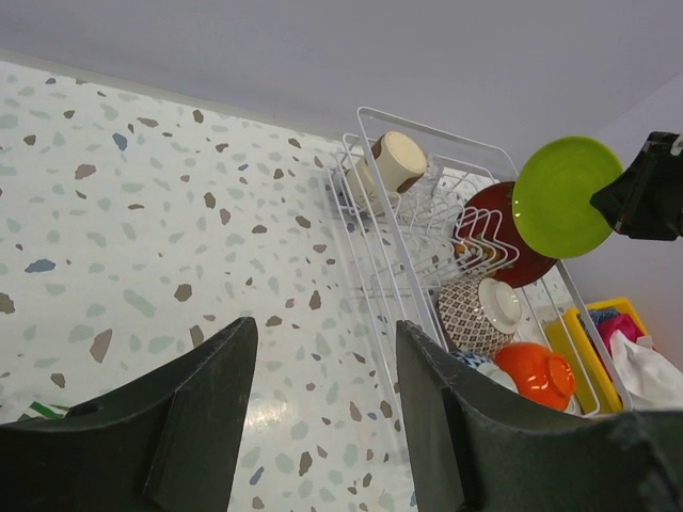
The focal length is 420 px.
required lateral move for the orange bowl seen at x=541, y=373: Right.
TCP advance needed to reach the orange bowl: 14.9 cm.
